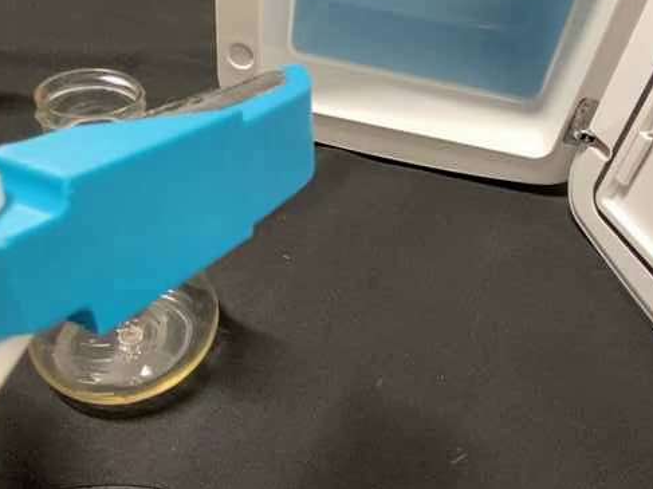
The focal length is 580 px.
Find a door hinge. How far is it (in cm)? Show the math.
Location: (581, 135)
Edge pixels: (579, 144), (581, 100)
Size in pixels = √((581 − 579)² + (144 − 100)²) = 44 px
Actual size ≈ 2.8 cm
Distance = focal length × actual size ÷ size in pixels = 580 × 2.8 ÷ 44 = 36.9 cm
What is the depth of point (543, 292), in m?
0.347
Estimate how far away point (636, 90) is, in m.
0.334
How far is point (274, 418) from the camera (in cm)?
26.7
